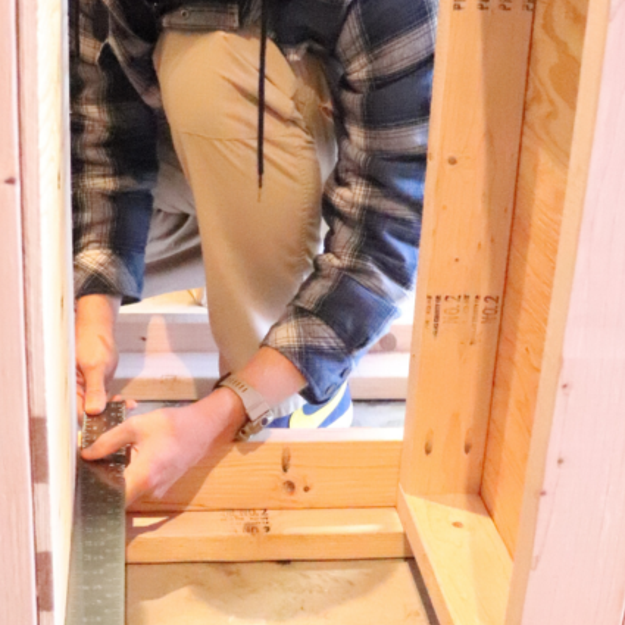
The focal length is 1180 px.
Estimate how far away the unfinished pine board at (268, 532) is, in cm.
145.0
